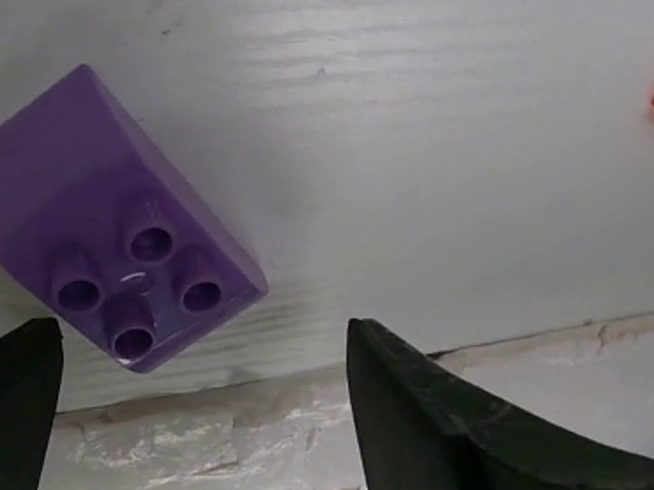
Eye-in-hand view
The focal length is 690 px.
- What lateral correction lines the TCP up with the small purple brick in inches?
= left by 0.8
